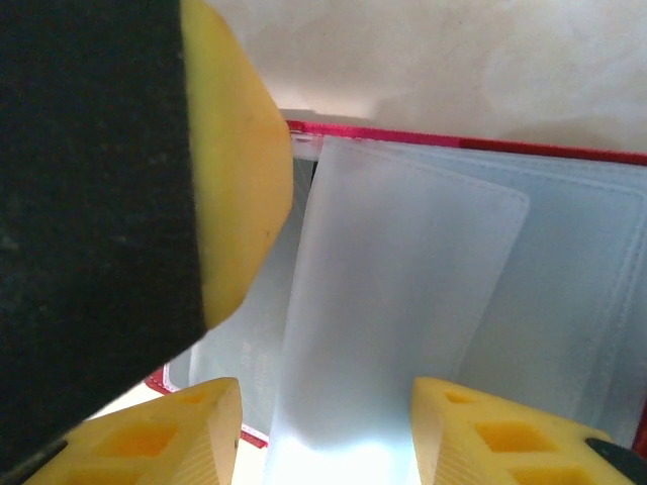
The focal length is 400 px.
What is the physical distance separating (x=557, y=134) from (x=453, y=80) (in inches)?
1.04

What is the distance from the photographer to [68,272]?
1.36 inches

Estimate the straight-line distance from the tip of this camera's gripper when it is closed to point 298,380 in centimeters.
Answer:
2.6

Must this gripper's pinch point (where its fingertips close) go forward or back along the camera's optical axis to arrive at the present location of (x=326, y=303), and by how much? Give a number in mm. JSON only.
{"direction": "forward", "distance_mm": 18}

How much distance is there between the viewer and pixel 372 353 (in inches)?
4.16

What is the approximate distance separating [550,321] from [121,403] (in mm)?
176

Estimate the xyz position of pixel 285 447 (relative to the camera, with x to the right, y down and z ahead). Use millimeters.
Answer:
(-12, 61, 121)

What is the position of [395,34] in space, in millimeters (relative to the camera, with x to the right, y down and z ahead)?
(18, -53, 99)

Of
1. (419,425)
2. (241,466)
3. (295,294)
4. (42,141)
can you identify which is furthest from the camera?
(241,466)

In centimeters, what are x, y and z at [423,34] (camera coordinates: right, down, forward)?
(2.4, -5.1, 9.5)

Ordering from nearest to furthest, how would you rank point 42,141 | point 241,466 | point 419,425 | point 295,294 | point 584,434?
point 42,141 → point 584,434 → point 419,425 → point 295,294 → point 241,466

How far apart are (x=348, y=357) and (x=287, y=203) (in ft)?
0.177

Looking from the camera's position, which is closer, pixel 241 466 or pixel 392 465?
pixel 392 465

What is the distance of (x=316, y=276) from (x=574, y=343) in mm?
64

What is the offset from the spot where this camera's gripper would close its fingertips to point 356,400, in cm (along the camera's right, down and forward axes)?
(0.8, 0.7, 1.5)

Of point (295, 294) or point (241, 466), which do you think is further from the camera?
point (241, 466)

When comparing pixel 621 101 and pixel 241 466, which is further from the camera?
pixel 241 466

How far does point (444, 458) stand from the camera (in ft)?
0.228

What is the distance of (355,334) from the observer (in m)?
0.108

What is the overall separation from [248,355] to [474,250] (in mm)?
83

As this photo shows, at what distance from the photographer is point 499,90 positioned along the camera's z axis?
0.292 ft

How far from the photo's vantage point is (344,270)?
0.108 metres

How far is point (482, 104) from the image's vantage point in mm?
91

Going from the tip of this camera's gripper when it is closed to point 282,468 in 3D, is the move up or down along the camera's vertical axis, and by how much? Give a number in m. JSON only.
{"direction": "down", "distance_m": 0.033}

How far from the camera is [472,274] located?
0.095m

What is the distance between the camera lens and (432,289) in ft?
0.323

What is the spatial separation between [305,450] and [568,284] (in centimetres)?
8.5
